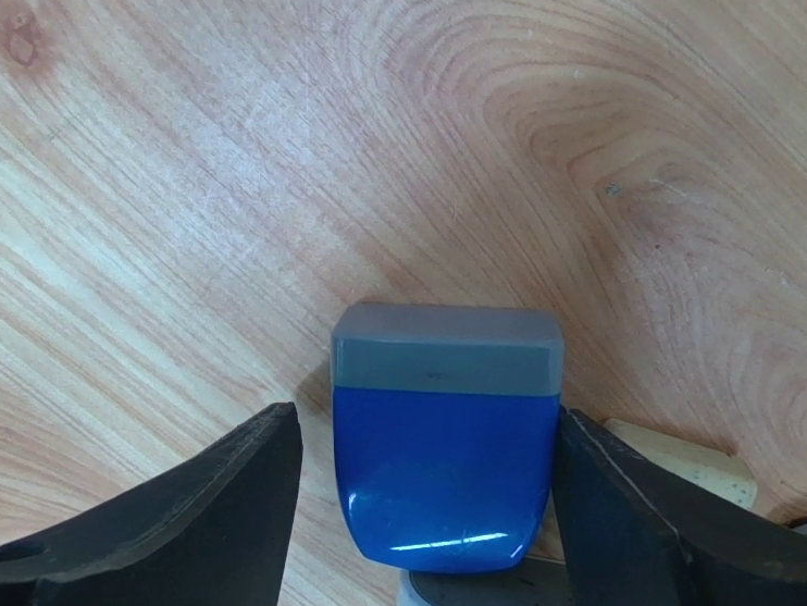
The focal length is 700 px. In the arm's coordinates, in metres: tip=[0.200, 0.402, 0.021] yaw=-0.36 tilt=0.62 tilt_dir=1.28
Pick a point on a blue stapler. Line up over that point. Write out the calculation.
Blue stapler: pixel (447, 380)
Where the gripper would land: (427, 424)
Offset right in the picture ≈ 0.005 m
Offset up in the picture ≈ 0.016 m
Picture right, in the arm's axes = (cos(yaw), sin(yaw)) = (cos(-0.36), sin(-0.36)) = (0.936, -0.352)
Picture up, in the arm's axes = (-sin(yaw), cos(yaw)) = (0.352, 0.936)
Move = offset right · picture right + offset up · picture up = 0.005 · (0.936, -0.352) + 0.016 · (0.352, 0.936) = (0.010, 0.013) m
New position = tip + move = (0.200, 0.402) + (0.010, 0.013) = (0.210, 0.415) m
Distance to move = √(0.010² + 0.013²) = 0.016 m
Already lined up (within 0.02 m)? 0.016 < 0.02, so yes
